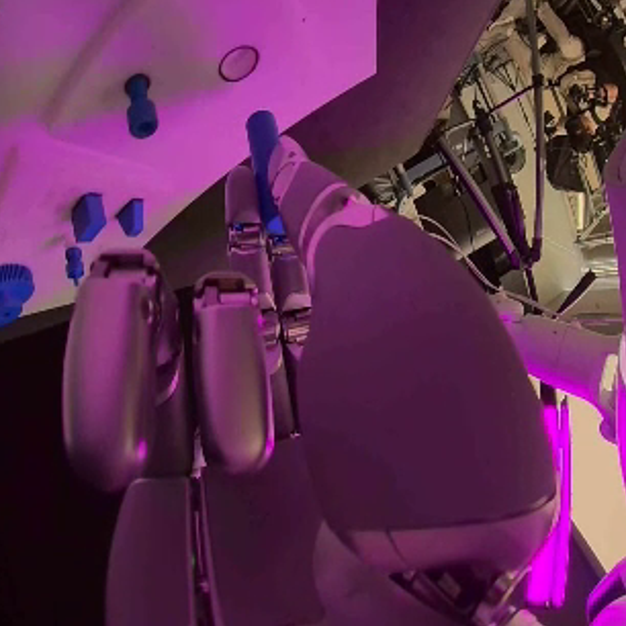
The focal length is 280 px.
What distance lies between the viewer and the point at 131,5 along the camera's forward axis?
2.34 inches

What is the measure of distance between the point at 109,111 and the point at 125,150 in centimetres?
3.3

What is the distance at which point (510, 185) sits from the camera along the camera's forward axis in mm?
532

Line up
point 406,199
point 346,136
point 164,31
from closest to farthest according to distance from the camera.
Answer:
point 164,31 → point 346,136 → point 406,199

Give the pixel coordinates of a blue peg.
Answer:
[140, 105]

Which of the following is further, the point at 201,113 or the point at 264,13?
the point at 201,113

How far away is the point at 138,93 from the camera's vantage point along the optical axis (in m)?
0.089

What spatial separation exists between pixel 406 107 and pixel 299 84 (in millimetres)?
200

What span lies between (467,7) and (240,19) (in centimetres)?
18.6

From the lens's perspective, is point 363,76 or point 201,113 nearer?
point 201,113

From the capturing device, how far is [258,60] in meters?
0.119

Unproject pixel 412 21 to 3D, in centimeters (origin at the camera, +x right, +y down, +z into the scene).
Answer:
(6.9, -16.8, 14.3)

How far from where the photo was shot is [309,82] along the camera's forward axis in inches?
6.53

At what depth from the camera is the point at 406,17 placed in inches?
5.41

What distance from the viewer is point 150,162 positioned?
0.150 m

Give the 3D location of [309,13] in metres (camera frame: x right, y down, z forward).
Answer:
(-0.005, -0.122, 0.107)

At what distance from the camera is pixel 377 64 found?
182 millimetres

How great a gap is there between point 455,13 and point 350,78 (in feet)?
0.327
